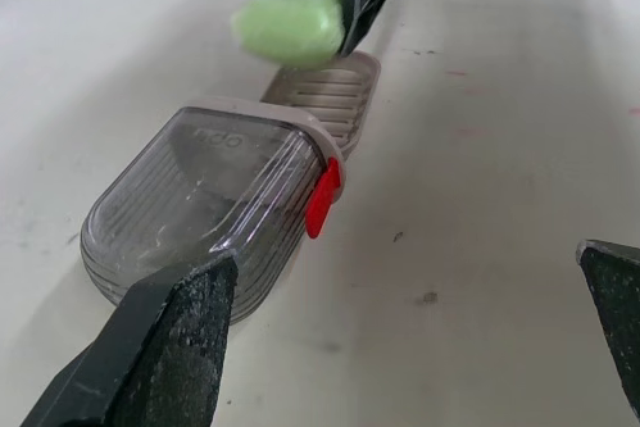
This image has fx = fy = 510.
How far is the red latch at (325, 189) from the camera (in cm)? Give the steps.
Actual size ≈ 3.0 cm
Edge pixels: (306, 234), (337, 163)
Apparent size = √((337 − 306)² + (234 − 163)²) = 77 px
Depth = focal length × actual size ÷ apparent size = 510 × 3.0 ÷ 77 = 19.9 cm
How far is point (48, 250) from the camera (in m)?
0.21
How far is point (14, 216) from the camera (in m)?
0.23
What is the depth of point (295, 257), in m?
0.19
